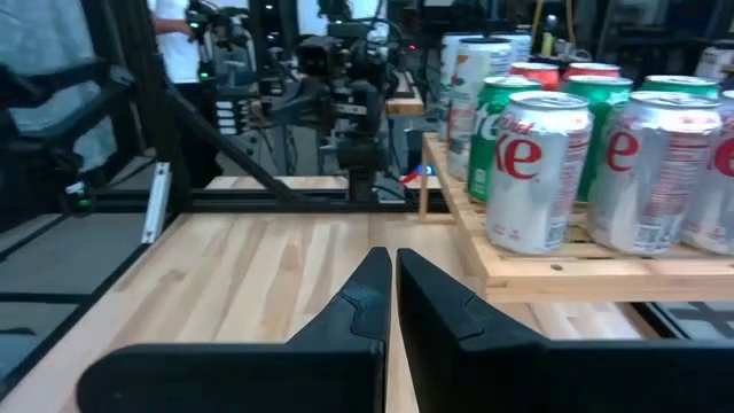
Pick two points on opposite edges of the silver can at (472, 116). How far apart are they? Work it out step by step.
Real span ≈ 15.5 cm
Endpoints: (461, 179), (487, 38)
Span in the image = √((487 − 461)² + (179 − 38)²) = 143 px
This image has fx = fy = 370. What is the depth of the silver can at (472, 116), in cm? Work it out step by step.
Distance = focal length × real span / span in the image = 370 × 15.5 / 143 = 40.1 cm
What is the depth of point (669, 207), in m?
0.272
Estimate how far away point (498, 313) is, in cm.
6.8
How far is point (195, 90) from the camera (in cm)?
188.6
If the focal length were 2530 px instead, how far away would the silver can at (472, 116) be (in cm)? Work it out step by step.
Distance = focal length × real span / span in the image = 2530 × 15.5 / 143 = 274.2 cm
